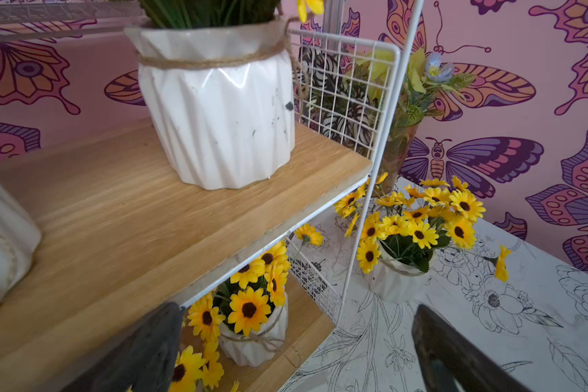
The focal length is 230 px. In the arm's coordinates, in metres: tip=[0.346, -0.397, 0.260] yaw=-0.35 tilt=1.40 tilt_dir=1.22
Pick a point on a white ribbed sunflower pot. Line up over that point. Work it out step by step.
White ribbed sunflower pot: at (222, 113)
Spot straight below the gripper: (297, 316)
Offset right in the image ≈ -0.039 m
Offset up in the image ≈ 0.065 m
Image right, in the arm's axes = (cos(yaw), sin(yaw)) = (cos(-0.35), sin(-0.35)) = (0.939, -0.343)
Image up, in the arm's axes = (-sin(yaw), cos(yaw)) = (0.343, 0.939)
Move = offset right · image right + offset up · image up = -0.039 · (0.939, -0.343) + 0.065 · (0.343, 0.939) = (-0.014, 0.074) m
New position = tip + move = (0.346, -0.397) + (-0.014, 0.074) = (0.332, -0.323) m
Distance to move = √((-0.014)² + 0.074²) = 0.075 m
Already lined up (within 0.02 m)? 0.075 ≥ 0.02, so no
